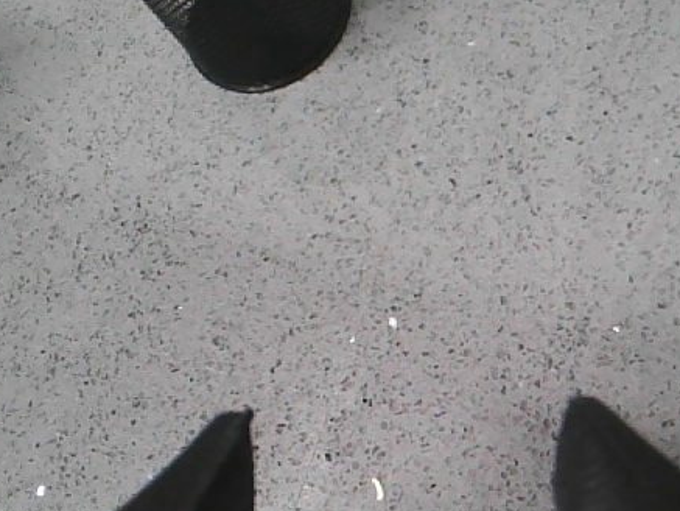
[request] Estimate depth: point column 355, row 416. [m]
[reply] About 0.288 m.
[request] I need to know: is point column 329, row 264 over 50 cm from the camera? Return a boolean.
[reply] False
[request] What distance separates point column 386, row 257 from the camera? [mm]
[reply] About 307 mm.
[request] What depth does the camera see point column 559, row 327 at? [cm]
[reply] About 27.6 cm.
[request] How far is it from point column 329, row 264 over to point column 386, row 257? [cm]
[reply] About 2.4 cm.
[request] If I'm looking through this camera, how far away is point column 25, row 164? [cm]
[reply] About 38.3 cm.
